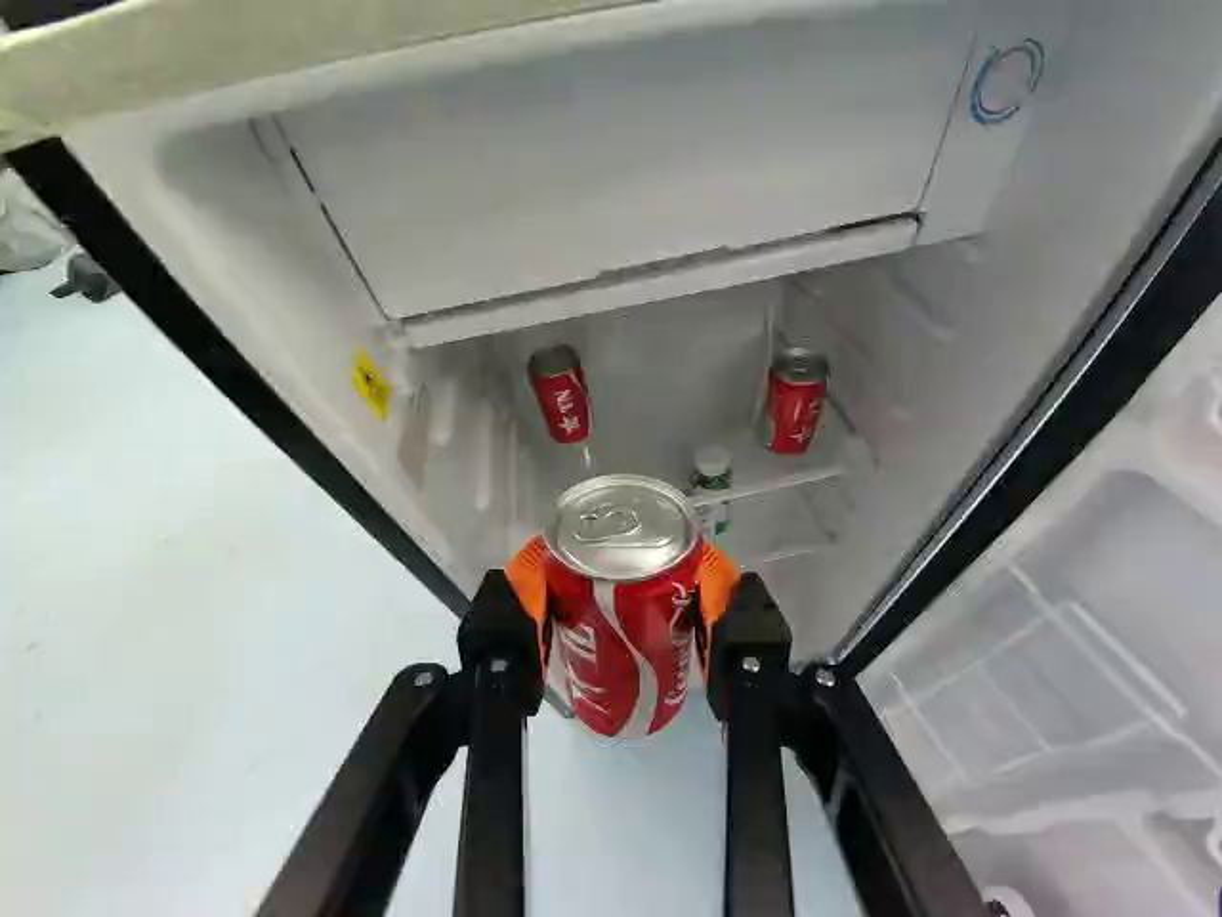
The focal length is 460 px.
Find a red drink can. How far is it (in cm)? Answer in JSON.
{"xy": [621, 564], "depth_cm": 16.7}
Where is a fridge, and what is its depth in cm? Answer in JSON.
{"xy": [948, 195], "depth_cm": 27.7}
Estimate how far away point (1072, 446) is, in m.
0.28
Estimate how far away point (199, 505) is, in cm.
111.9
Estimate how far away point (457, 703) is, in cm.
12.0
